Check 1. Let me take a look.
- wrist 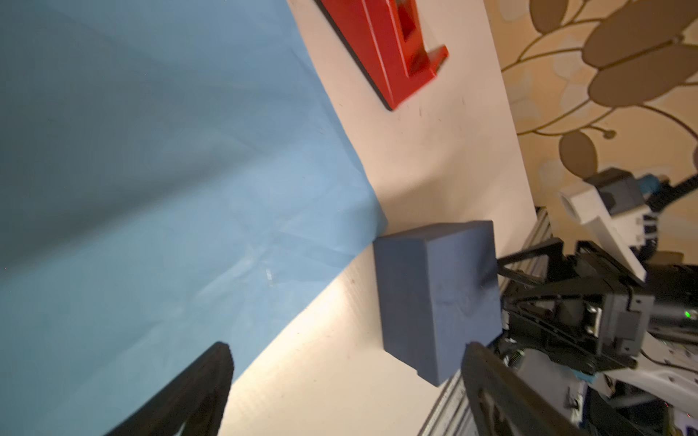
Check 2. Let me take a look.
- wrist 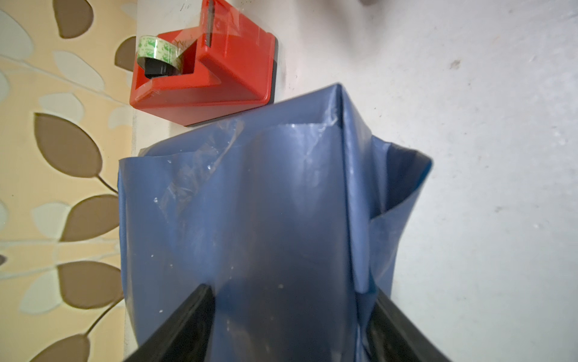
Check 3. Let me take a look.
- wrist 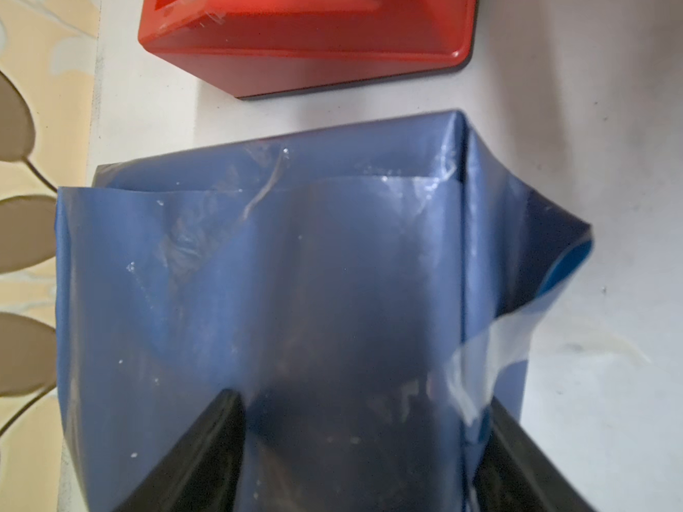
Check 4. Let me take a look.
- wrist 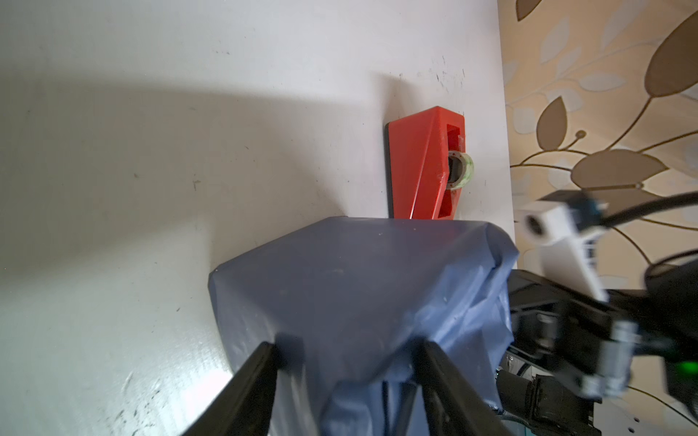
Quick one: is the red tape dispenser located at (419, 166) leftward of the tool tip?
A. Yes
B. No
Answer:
B.
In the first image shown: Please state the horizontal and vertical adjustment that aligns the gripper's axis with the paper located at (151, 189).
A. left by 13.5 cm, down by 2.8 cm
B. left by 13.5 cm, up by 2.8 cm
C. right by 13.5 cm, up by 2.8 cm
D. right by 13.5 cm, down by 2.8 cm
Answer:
B.
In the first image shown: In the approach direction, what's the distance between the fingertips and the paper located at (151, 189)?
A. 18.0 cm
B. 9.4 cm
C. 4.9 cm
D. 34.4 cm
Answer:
B.
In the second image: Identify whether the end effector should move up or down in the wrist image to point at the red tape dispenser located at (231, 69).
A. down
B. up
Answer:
B.
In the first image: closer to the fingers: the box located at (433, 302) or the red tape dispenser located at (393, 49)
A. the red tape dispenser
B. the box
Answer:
B.
